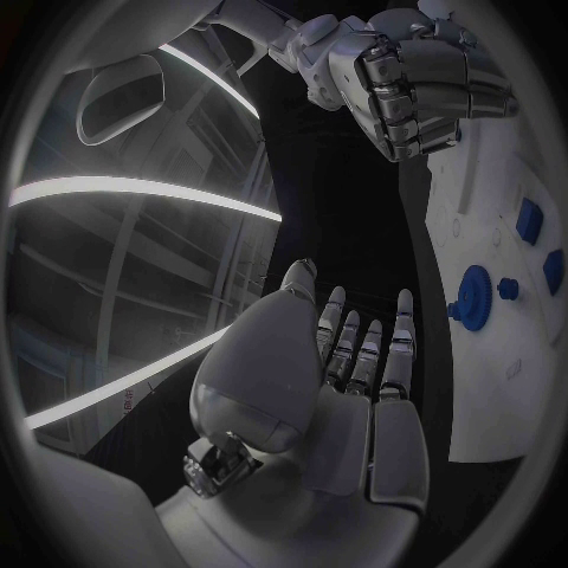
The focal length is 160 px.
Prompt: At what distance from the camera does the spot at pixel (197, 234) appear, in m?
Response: 1.969

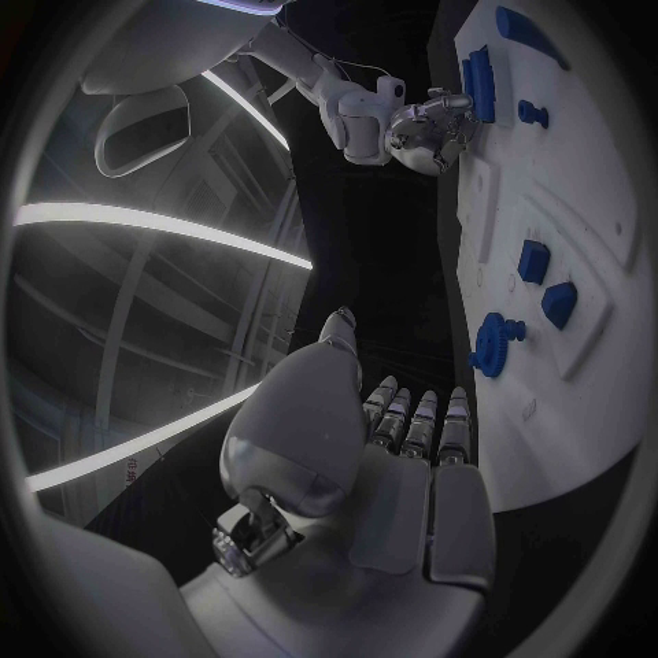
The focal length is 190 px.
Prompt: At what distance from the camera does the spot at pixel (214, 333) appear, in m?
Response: 1.980

